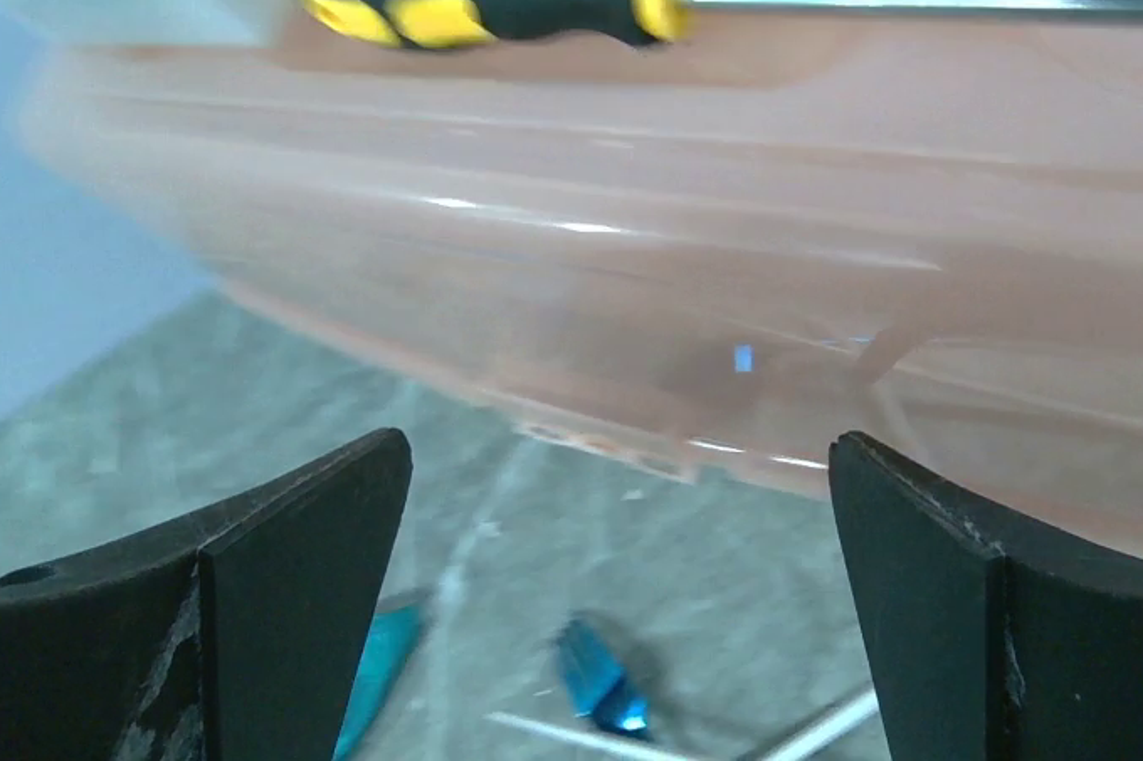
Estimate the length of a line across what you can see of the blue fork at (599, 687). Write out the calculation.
True span ≈ 2.7 cm
Endpoints: (574, 705), (625, 669)
Span in the image = √((625 - 574)² + (705 - 669)²) = 62 px
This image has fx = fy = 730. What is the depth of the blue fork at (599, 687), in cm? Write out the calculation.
Distance = focal length · true span / span in the image = 730 · 2.7 / 62 = 31.8 cm
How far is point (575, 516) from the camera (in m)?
0.346
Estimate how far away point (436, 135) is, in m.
0.167
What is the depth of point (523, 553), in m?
0.349
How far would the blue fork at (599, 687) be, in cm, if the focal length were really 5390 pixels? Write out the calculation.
Distance = focal length · true span / span in the image = 5390 · 2.7 / 62 = 234.7 cm
